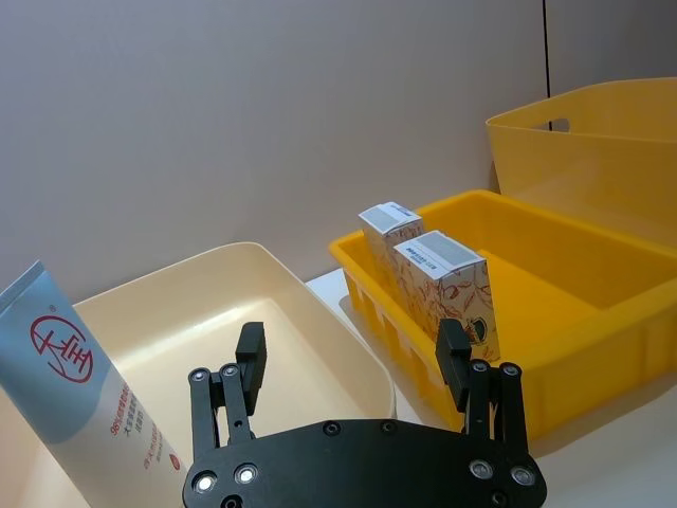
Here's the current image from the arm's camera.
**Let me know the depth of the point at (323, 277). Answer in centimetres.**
51.8 centimetres

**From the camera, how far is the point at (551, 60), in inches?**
21.5 inches

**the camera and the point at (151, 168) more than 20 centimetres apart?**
yep

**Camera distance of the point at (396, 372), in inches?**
13.0 inches

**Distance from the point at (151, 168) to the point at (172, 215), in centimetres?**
5.1 centimetres

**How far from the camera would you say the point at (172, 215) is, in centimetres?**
43.7 centimetres

